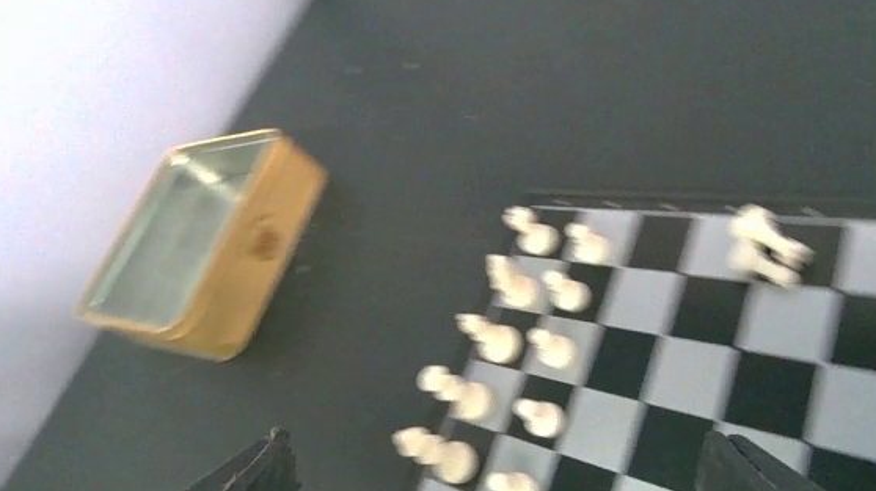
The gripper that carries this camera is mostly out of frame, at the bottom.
<question>Ignoring left-right and up-down, how far ahead of the fingers along the approach axis is the board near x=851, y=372? Reply in plain English.</question>
<answer>11.6 centimeters ahead.</answer>
<question>For alignment with the board, is a left correction of the hand required?</question>
<answer>No</answer>
